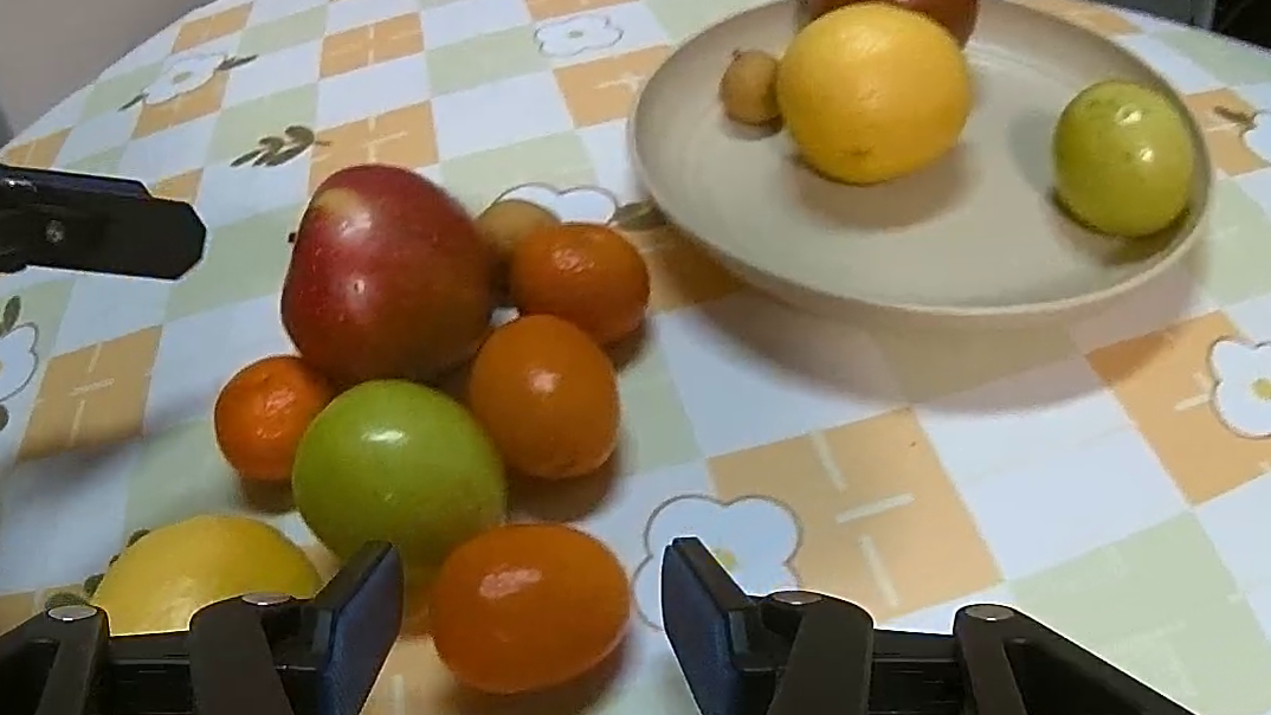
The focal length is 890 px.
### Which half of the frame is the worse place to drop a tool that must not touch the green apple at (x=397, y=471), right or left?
Left

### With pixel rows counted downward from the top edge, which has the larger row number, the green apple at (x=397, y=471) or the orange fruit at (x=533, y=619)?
The orange fruit

